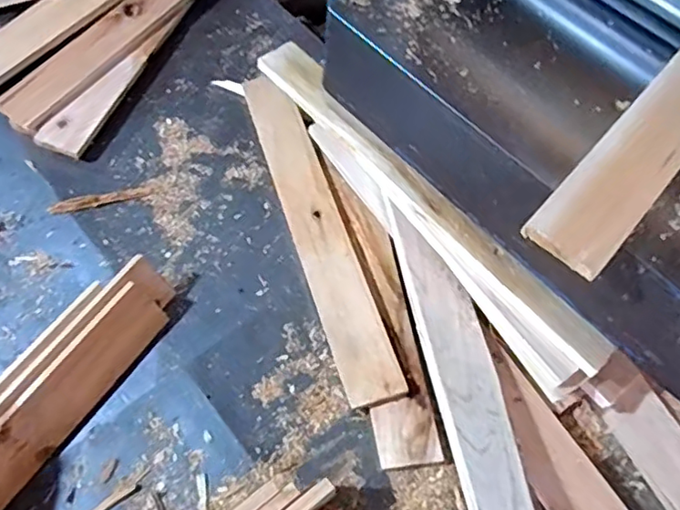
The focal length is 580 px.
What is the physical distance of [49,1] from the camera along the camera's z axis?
923 millimetres

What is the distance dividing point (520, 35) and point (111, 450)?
0.624 metres

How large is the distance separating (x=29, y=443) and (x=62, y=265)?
231mm

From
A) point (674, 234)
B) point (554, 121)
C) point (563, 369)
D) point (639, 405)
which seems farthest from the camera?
point (639, 405)

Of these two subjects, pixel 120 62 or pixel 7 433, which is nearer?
pixel 7 433

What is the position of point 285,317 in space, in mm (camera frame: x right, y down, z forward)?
(-68, 77, 721)

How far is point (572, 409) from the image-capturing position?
0.681 metres

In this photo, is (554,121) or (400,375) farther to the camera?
(400,375)

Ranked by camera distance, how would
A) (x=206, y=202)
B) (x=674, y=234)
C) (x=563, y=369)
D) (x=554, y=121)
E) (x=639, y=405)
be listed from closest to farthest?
(x=674, y=234)
(x=554, y=121)
(x=563, y=369)
(x=639, y=405)
(x=206, y=202)

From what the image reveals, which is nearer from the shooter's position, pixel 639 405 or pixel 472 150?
pixel 472 150

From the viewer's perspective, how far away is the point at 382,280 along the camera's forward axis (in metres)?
0.734

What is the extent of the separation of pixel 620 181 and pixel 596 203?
0.035 meters

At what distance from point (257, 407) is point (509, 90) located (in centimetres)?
43.5

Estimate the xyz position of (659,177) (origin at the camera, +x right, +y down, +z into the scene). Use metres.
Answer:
(0.276, -0.067, 0.512)

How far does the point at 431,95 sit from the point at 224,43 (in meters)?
0.494

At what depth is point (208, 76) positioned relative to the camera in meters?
0.919

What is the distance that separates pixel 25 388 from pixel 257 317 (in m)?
0.263

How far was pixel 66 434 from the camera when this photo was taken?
0.630 metres

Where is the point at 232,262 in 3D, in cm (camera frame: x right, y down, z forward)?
(-14.0, 0.9, 75.6)

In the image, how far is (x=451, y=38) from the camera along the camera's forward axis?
0.603 meters

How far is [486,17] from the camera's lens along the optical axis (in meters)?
0.623

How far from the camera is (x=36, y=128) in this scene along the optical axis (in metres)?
0.806

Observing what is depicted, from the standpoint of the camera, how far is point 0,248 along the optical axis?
2.442ft
